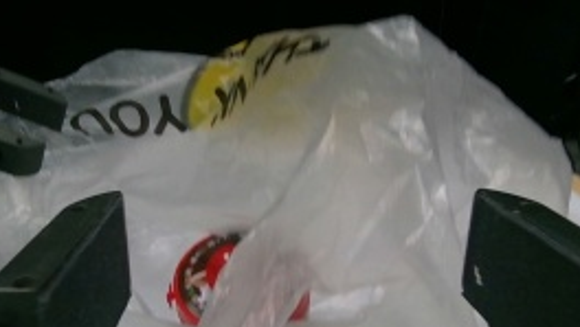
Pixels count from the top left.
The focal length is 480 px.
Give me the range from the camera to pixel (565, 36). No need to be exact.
Its depth is about 145 centimetres.
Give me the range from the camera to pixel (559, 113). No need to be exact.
Its depth is about 158 centimetres.
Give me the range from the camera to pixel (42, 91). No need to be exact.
Its depth is about 25 centimetres.
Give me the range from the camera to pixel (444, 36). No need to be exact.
Its depth is about 150 centimetres.
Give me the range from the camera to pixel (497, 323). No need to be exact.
Its depth is about 9 centimetres.
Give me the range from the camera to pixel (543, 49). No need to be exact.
Its depth is about 148 centimetres.
